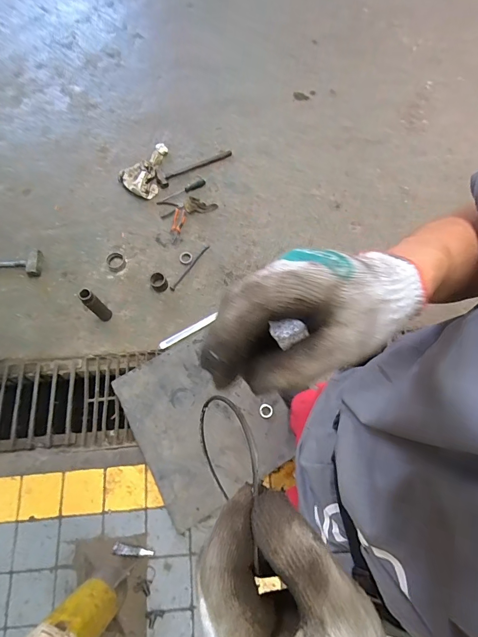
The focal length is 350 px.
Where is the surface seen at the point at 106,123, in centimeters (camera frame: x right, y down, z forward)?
(-66.5, -98.0, 176.1)

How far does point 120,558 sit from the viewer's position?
1194mm

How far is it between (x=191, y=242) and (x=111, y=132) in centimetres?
72.5

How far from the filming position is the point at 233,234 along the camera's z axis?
5.324ft

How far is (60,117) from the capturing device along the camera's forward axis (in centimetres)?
175.6

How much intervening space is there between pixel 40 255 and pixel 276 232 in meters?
1.052

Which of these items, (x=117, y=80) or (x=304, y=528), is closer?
(x=304, y=528)

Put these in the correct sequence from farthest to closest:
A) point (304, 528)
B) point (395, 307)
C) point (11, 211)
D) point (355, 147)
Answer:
point (355, 147), point (11, 211), point (395, 307), point (304, 528)

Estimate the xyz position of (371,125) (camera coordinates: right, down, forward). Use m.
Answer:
(0.697, -1.013, 1.840)

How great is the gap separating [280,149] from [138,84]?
82.9cm

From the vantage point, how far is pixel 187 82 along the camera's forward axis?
1.836 meters

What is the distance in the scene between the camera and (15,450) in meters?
1.338

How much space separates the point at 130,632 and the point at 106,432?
648mm

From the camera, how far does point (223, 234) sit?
5.331 feet

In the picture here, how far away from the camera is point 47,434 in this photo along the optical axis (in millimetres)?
1385

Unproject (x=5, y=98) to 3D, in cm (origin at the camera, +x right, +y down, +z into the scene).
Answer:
(-117.5, -110.7, 176.1)

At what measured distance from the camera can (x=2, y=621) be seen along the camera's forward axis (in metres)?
1.129

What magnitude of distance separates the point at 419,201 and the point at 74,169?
1665 mm

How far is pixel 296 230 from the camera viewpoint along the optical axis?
1.595m

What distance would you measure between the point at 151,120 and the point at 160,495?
1729 millimetres

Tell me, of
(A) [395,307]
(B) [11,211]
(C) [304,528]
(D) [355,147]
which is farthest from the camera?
(D) [355,147]

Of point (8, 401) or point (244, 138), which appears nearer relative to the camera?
point (8, 401)

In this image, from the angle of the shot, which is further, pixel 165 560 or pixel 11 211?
pixel 11 211
